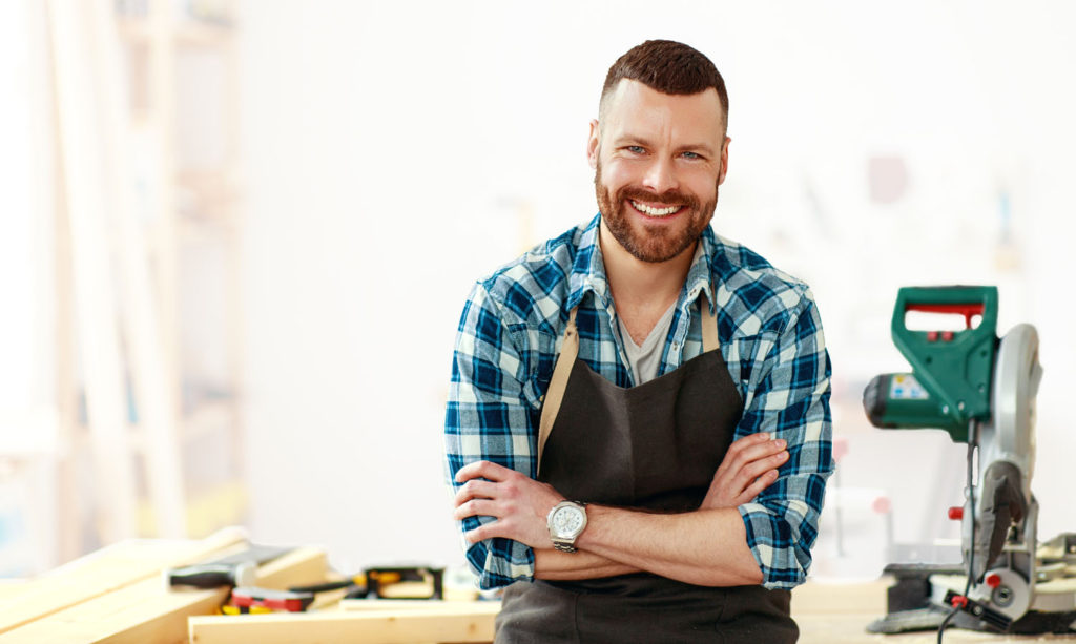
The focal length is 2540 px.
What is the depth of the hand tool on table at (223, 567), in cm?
312.1
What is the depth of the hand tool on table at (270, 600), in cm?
306.2
